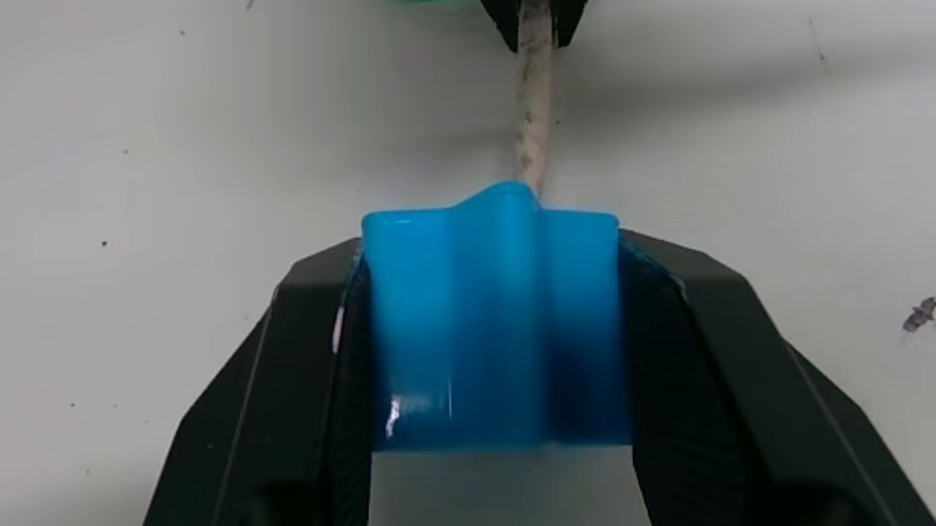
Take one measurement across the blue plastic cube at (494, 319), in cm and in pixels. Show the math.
Physical size: about 2.9 cm
Edges: (487, 188), (502, 448)
Apparent size = sqrt((502 - 487)^2 + (448 - 188)^2) = 260 px
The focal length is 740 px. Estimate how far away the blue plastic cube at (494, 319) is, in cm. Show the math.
Depth = focal length * physical size / apparent size = 740 * 2.9 / 260 = 8.3 cm
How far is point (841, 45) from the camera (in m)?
0.13
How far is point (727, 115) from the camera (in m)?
0.12
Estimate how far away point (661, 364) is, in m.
0.07
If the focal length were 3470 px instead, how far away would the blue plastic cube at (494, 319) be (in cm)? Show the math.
Depth = focal length * physical size / apparent size = 3470 * 2.9 / 260 = 38.7 cm
